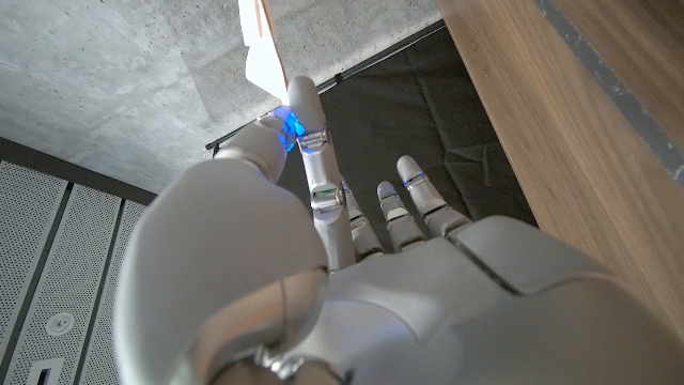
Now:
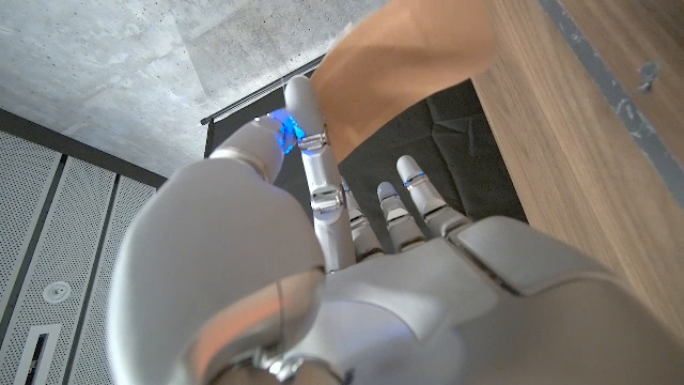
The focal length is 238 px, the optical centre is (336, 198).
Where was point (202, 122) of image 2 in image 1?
[207, 147]
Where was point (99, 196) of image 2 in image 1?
[105, 222]
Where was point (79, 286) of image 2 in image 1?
[82, 316]
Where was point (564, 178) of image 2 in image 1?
[603, 230]
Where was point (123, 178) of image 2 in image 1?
[129, 202]
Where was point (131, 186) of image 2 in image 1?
[137, 210]
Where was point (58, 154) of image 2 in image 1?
[64, 182]
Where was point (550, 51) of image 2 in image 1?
[584, 98]
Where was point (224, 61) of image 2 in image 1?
[230, 88]
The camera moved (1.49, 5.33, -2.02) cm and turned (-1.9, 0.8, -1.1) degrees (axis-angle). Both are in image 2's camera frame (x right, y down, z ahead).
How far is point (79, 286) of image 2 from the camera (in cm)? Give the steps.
Match in image 1: (82, 316)
Lens distortion: small, but non-square pixels can throw off triangulation
Depth ≈ 92.8 cm
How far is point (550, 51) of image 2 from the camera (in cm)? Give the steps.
Match in image 1: (584, 98)
Lens distortion: small, but non-square pixels can throw off triangulation
Depth ≈ 27.1 cm
